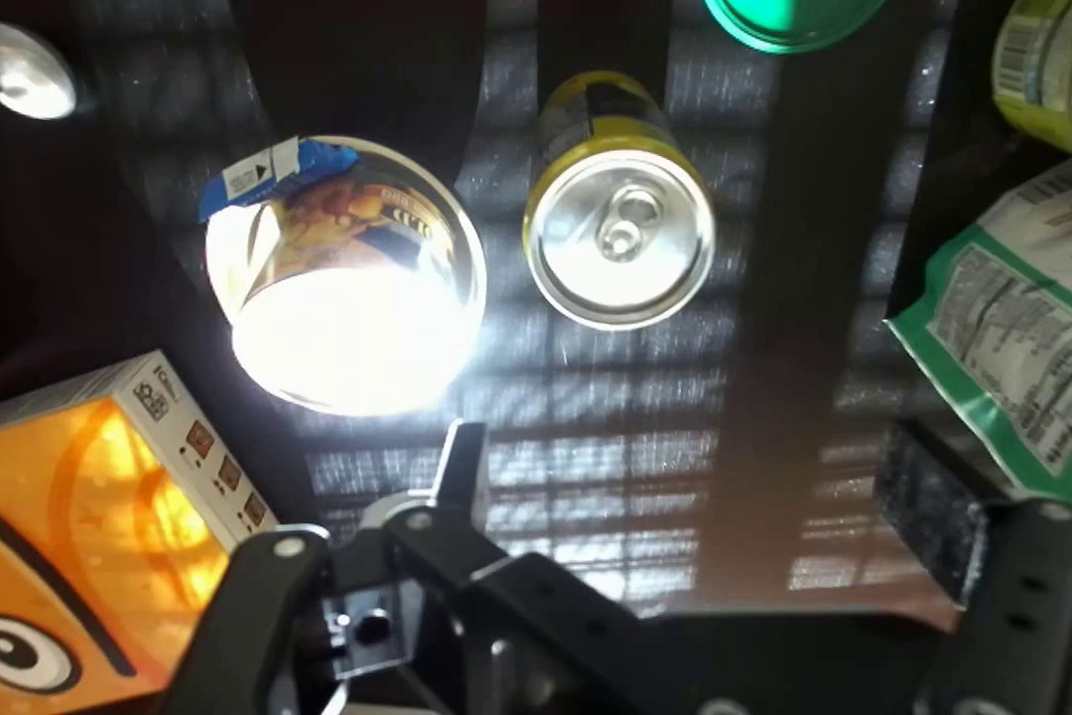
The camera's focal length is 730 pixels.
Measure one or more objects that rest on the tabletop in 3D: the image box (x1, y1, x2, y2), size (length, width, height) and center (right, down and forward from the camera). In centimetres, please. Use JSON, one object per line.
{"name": "round snack canister", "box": [523, 72, 716, 330], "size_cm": [6.0, 5.6, 12.6], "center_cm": [2.6, -6.8, 27.4]}

